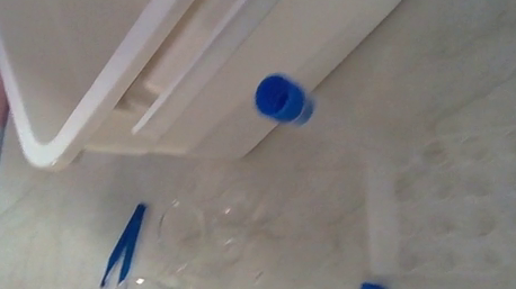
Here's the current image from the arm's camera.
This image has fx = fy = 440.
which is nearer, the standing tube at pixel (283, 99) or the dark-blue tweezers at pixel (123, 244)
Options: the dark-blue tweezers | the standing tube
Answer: the standing tube
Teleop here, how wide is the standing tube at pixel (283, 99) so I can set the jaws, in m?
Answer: 0.014 m
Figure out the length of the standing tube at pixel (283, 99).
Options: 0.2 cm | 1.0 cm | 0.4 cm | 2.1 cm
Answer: 2.1 cm
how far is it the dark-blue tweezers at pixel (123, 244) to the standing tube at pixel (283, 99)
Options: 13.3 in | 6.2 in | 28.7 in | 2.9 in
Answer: 13.3 in
